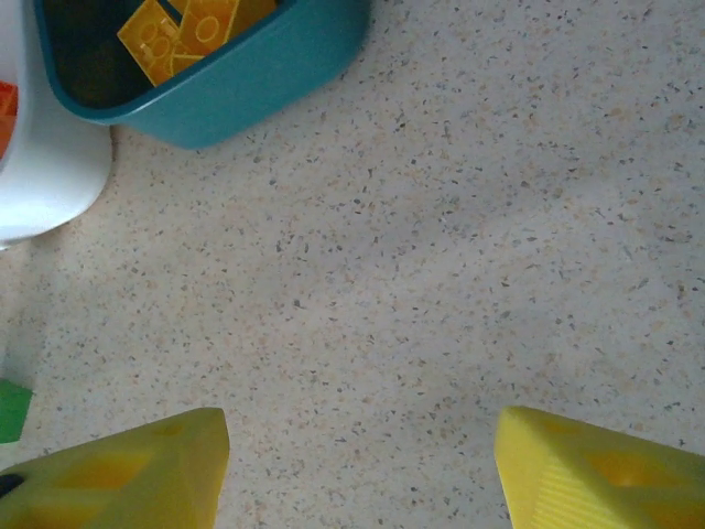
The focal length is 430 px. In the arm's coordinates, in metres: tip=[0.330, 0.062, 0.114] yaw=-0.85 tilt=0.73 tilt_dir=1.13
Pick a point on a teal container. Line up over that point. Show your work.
Teal container: pixel (297, 50)
Going straight down, the gripper lands at: (438, 391)
Error right in the picture ≈ -0.046 m
Error up in the picture ≈ 0.147 m
Picture right, in the arm's axes = (cos(yaw), sin(yaw)) = (cos(-0.85), sin(-0.85)) = (0.660, -0.751)
Picture up, in the arm's axes = (-sin(yaw), cos(yaw)) = (0.751, 0.660)
Move = error right * picture right + error up * picture up = -0.046 * (0.660, -0.751) + 0.147 * (0.751, 0.660) = (0.080, 0.132) m
New position = tip + move = (0.330, 0.062) + (0.080, 0.132) = (0.410, 0.194) m
Distance to move = sqrt(0.080^2 + 0.132^2) = 0.154 m
Lined up before moving (within 0.02 m)? 0.154 >= 0.02, so no
